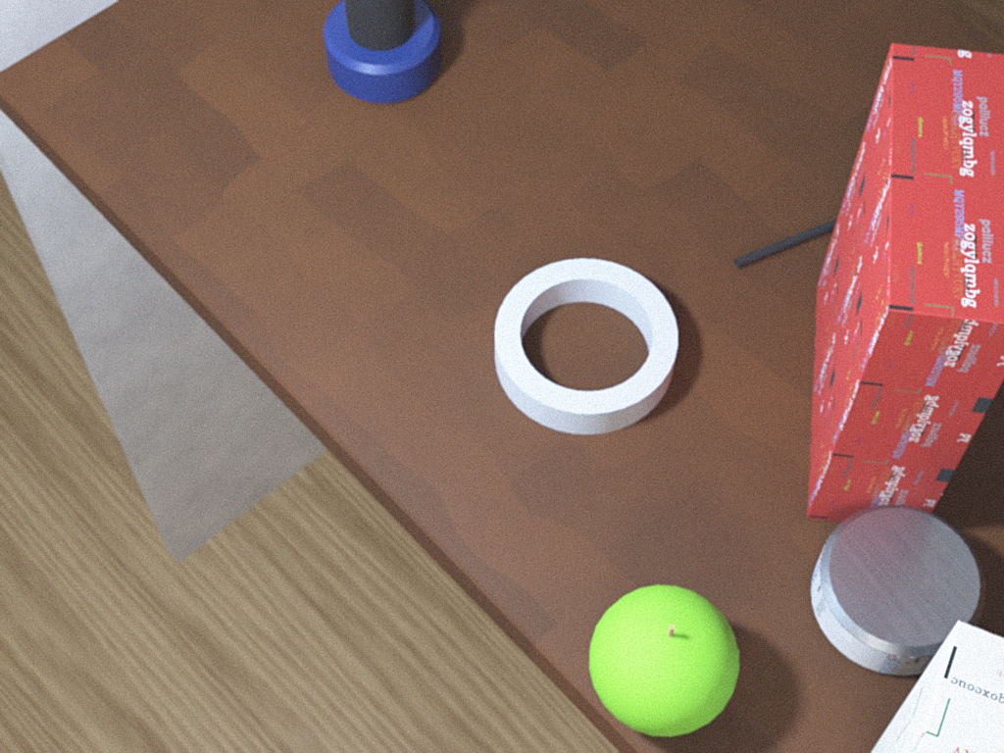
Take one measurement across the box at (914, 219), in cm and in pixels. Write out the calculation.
True size ~ 23.7 cm
Edges: (903, 504), (922, 46)
Apparent size = sqrt((922 - 903)**2 + (504 - 46)**2) = 458 px
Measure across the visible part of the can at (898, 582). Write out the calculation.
True size ~ 8.8 cm
Edges: (832, 642), (957, 530)
Apparent size = sqrt((957 - 832)**2 + (642 - 530)**2) = 168 px
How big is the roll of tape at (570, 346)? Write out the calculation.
True size ~ 10.3 cm
Edges: (495, 346), (677, 346)
Apparent size = 677 - 495 = 182 px
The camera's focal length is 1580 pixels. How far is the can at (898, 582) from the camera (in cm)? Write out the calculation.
Depth = focal length * true size / apparent size = 1580 * 8.8 / 168 = 82.8 cm
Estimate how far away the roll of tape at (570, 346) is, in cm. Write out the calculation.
Depth = focal length * true size / apparent size = 1580 * 10.3 / 182 = 89.4 cm
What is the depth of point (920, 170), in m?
0.72
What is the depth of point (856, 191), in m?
0.83
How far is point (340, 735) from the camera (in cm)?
157.9
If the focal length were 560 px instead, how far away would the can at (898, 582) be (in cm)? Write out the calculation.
Depth = focal length * true size / apparent size = 560 * 8.8 / 168 = 29.3 cm
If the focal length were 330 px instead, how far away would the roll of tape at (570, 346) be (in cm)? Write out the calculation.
Depth = focal length * true size / apparent size = 330 * 10.3 / 182 = 18.7 cm
